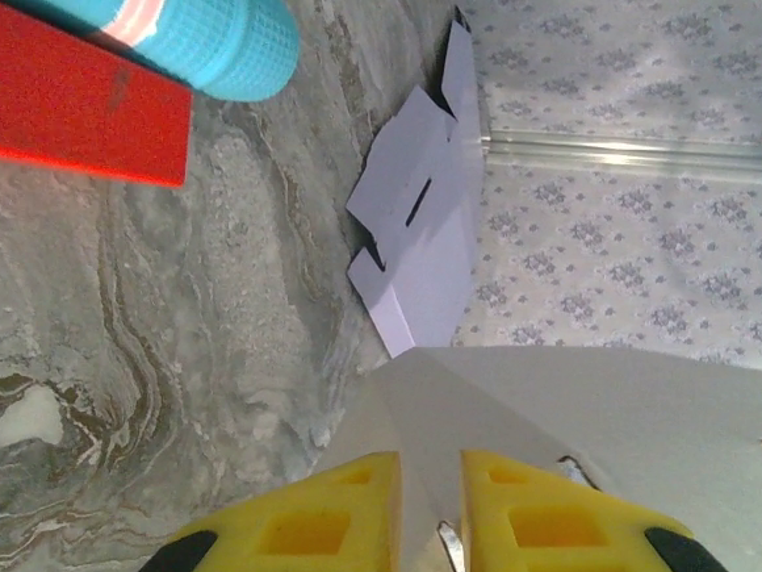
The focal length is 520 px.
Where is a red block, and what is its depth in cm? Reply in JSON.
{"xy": [76, 107], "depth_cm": 11.8}
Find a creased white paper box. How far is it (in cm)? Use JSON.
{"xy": [415, 199], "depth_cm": 40.0}
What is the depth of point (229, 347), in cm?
23.4
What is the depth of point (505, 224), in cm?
83.1
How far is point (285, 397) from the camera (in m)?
0.291
